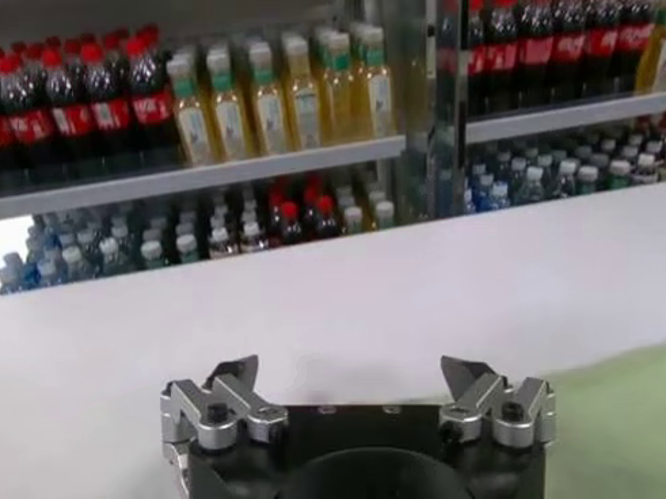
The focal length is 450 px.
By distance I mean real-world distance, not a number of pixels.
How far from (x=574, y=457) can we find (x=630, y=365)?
0.243ft

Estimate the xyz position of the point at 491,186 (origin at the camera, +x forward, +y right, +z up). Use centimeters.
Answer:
(104.2, 36.6, 14.5)

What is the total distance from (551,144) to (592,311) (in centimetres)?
104.9

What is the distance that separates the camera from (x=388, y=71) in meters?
0.860

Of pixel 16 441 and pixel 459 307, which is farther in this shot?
pixel 459 307

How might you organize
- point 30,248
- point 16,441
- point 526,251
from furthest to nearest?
point 30,248 > point 526,251 > point 16,441

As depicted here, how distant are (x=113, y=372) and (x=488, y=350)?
228 mm

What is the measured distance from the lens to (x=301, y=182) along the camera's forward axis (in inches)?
42.42

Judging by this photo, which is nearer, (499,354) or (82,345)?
(499,354)

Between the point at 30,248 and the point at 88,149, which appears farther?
the point at 30,248

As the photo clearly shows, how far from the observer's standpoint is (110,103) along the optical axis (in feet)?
2.612

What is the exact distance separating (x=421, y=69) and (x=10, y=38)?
3.075 ft

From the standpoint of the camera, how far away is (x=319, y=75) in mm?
871

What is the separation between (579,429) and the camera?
0.212 meters

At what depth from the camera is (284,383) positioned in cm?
25.4

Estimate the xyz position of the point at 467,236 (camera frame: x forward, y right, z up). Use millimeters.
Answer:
(378, 112, 11)

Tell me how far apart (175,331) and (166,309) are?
0.094ft

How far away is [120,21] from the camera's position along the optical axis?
1.019 meters

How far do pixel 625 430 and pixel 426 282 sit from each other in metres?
0.149

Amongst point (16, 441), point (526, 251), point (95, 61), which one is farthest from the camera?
point (95, 61)

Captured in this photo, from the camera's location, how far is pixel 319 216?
963mm

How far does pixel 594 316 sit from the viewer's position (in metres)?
0.279

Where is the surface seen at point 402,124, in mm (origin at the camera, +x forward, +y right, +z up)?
(883, 135, 245)
